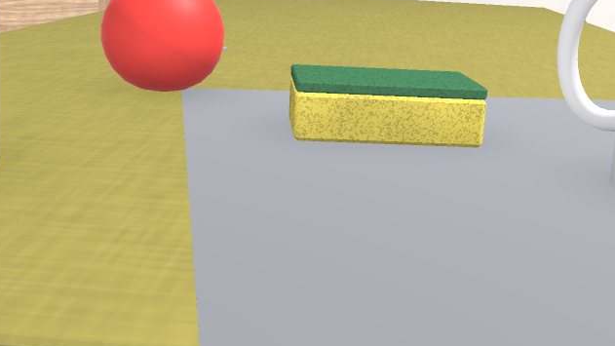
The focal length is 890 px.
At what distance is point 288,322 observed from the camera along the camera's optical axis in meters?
0.24

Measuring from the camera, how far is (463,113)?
464mm

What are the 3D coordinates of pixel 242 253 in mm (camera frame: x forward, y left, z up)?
(291, 21, -26)

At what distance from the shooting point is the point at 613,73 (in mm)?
821

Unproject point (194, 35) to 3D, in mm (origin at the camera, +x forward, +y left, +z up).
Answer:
(554, 71, 86)

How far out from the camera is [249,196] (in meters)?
0.36

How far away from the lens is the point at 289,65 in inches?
29.62

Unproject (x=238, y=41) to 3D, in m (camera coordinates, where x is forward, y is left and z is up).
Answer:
(0.916, 0.071, 0.136)

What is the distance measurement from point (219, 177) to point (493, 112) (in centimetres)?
25.7

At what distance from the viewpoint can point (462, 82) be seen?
48.0cm

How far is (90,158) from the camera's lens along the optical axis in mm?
405

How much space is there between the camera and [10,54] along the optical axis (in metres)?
0.73

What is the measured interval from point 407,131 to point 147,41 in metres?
0.18

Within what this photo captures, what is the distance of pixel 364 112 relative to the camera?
460mm
